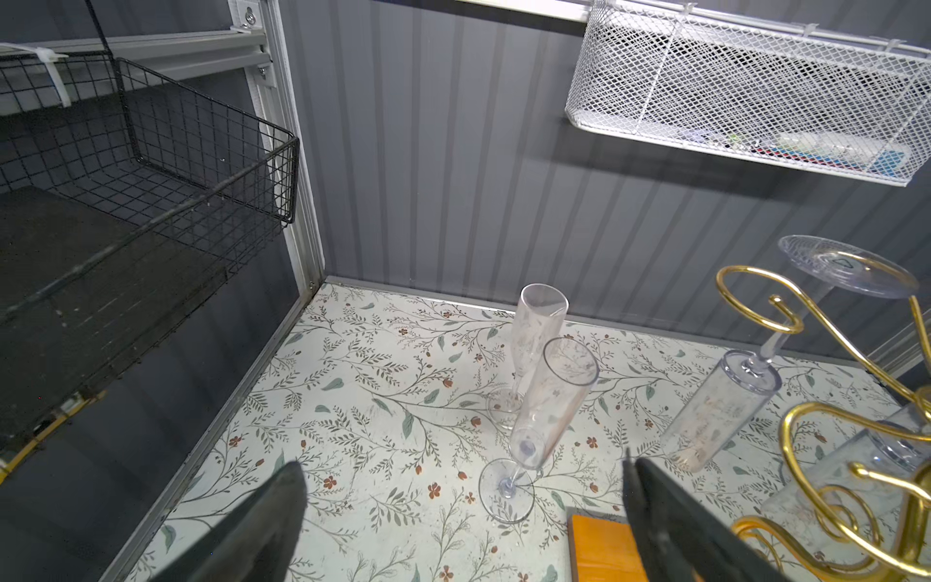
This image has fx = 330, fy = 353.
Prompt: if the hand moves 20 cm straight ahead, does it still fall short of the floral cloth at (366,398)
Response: yes

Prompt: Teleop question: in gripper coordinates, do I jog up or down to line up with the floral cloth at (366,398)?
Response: down

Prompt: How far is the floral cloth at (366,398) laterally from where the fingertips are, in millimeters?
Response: left 143

